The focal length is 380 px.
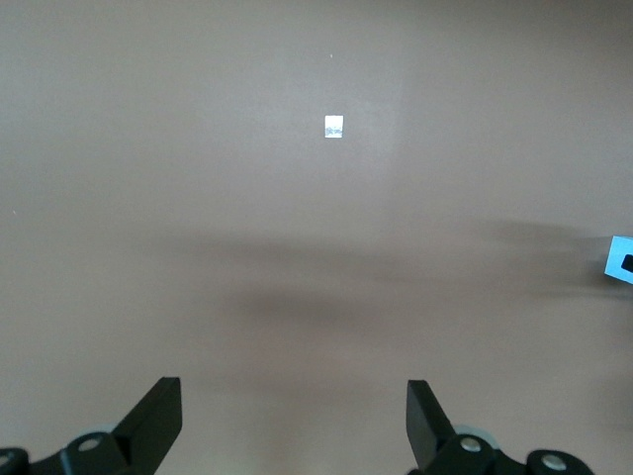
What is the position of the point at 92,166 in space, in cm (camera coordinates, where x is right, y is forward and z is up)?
(-32.3, 54.1, 10.7)

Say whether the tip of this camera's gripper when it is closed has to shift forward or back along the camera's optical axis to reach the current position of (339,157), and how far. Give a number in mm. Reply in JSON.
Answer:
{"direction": "forward", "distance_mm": 381}

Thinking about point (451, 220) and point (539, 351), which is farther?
point (539, 351)

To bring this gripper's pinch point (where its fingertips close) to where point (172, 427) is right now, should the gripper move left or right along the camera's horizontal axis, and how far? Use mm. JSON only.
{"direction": "left", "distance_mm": 45}

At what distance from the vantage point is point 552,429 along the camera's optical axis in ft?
2.127

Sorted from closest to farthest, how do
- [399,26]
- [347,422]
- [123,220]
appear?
[399,26] → [123,220] → [347,422]

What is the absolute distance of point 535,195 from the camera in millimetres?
561

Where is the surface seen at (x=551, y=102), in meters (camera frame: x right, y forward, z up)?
(0.325, 0.532, 0.195)

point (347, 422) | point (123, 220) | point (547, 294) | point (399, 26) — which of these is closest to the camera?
point (399, 26)

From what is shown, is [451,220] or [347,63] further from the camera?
[451,220]

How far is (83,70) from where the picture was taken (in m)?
0.513

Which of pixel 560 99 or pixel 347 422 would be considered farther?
pixel 347 422

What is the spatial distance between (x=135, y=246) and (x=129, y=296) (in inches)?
3.13

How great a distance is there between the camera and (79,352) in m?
0.602

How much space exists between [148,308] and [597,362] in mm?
726

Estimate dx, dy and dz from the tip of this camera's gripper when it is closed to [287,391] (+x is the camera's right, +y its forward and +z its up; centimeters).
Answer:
(-4.2, 45.9, -18.2)

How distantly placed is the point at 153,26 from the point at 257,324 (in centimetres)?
44.1

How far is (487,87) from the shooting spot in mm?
527

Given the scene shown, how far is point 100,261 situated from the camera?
571mm

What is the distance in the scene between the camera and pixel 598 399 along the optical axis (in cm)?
63.7

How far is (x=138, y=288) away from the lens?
1.905 ft

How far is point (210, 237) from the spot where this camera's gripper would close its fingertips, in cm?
43.5

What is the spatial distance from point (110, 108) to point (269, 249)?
0.965 ft

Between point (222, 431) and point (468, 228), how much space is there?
1.697 ft

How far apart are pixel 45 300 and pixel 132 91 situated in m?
0.343

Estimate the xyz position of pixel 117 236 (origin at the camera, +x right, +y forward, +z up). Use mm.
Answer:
(-299, 563, 9)

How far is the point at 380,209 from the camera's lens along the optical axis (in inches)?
22.11
